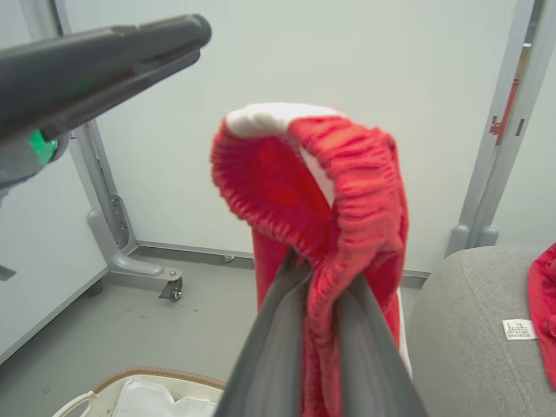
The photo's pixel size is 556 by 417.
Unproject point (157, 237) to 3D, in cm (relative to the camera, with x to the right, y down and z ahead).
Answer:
(-37.0, 8.9, 92.5)

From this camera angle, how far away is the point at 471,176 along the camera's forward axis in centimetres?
60.2

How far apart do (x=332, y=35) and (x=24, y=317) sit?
34.04 inches

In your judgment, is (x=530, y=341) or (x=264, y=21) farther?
(x=264, y=21)

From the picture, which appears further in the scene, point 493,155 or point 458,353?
point 493,155

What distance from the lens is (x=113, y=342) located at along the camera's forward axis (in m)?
0.71

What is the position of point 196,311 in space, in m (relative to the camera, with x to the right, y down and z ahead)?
(-0.214, 0.274, 0.781)

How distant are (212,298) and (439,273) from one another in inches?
23.90

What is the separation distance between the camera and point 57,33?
2.097ft

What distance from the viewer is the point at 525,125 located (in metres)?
0.53

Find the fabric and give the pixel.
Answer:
(340,191)

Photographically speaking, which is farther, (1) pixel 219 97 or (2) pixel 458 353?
(1) pixel 219 97

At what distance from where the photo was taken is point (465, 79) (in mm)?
524

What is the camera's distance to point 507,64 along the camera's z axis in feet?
1.62

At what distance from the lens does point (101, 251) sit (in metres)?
0.81

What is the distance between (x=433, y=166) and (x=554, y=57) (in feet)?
0.98

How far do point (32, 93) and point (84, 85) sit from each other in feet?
0.05

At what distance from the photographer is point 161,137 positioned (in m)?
0.76
